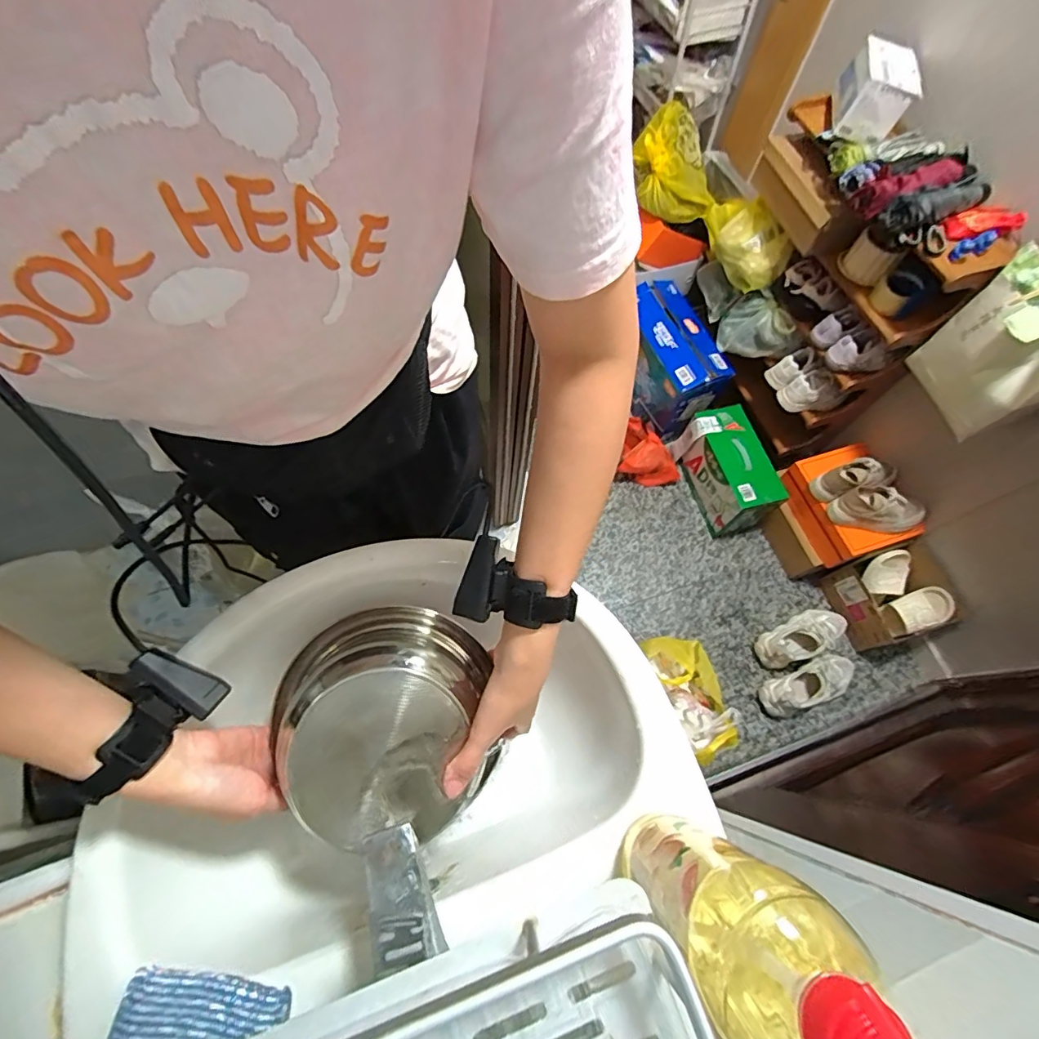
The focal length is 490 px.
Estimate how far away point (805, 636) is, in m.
1.339
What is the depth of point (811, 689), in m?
1.285
